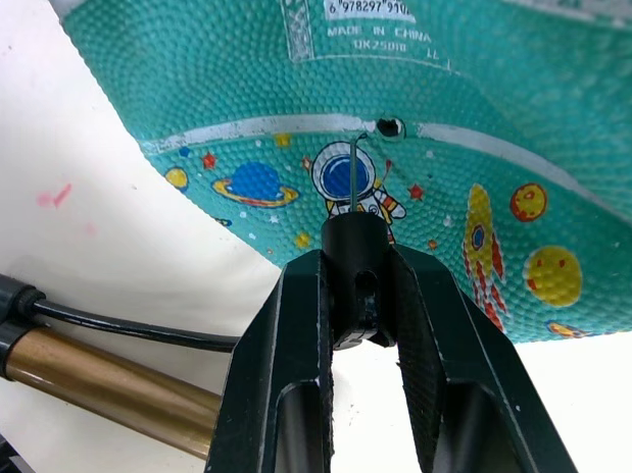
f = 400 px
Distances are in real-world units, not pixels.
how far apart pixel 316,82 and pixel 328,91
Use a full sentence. Pixel 328,91 lies at a distance from pixel 316,82 of about 0.004 metres.
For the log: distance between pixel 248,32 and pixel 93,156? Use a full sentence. A straight line from pixel 248,32 to pixel 93,156 would be 0.152 metres long.
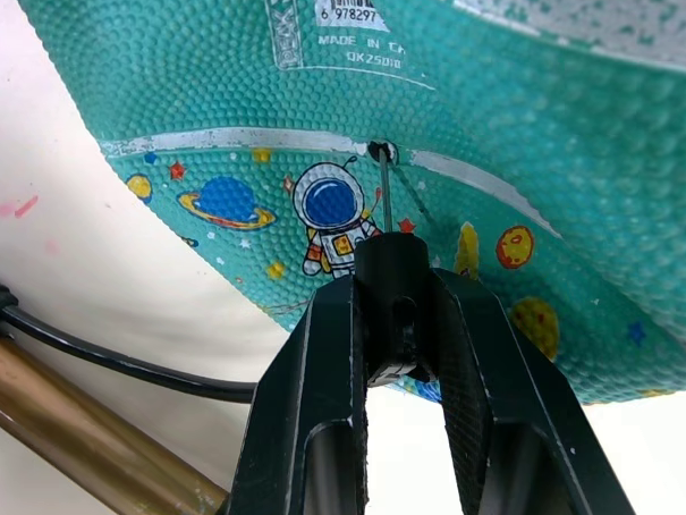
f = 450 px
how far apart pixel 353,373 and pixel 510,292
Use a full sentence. Pixel 510,292 lies at a distance from pixel 353,373 of about 0.039 metres.
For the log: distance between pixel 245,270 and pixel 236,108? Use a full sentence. A straight line from pixel 245,270 to pixel 236,108 would be 0.043 metres long.
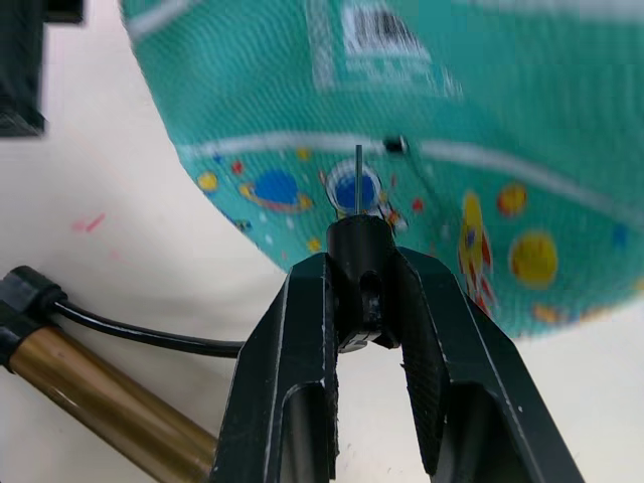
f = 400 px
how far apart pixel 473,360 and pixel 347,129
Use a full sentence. Pixel 347,129 lies at a distance from pixel 473,360 of about 0.087 metres.
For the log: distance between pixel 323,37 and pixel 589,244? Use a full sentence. A straight line from pixel 323,37 to pixel 589,244 would be 0.090 metres long.
